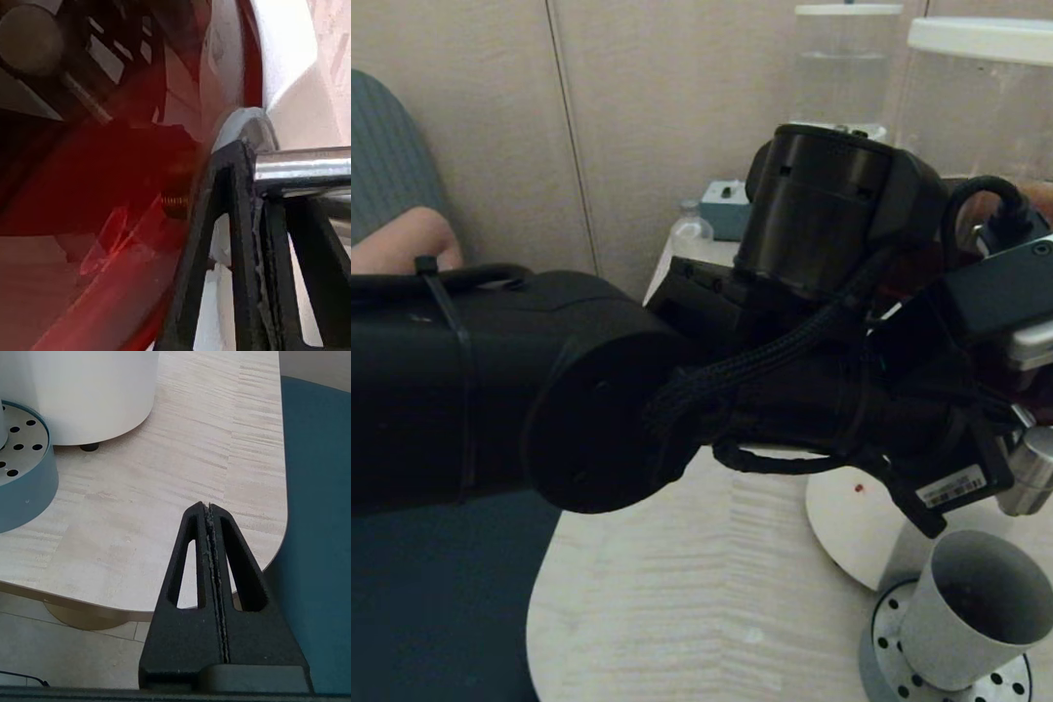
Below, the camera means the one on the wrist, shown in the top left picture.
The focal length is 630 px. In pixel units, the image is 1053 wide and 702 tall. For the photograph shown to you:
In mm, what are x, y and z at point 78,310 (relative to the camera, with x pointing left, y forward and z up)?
(18, 114, -25)

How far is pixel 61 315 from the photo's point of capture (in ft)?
0.37

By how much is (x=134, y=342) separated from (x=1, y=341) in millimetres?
29

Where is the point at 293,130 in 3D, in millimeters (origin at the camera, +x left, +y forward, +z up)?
(-26, 140, 10)

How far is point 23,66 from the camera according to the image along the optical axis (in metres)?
0.09

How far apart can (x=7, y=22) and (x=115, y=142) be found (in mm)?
28

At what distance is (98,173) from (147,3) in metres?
0.03

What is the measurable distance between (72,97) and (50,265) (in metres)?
0.03

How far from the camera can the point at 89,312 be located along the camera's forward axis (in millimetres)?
116

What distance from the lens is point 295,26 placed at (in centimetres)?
14.4

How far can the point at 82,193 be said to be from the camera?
10.4 cm

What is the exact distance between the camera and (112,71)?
0.339ft

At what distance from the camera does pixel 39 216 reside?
10.0 cm

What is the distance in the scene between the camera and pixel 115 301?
12.0 centimetres

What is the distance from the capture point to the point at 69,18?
94 millimetres

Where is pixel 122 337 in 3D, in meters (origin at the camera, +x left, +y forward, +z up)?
(0.010, 0.125, -0.032)

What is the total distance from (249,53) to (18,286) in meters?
0.07
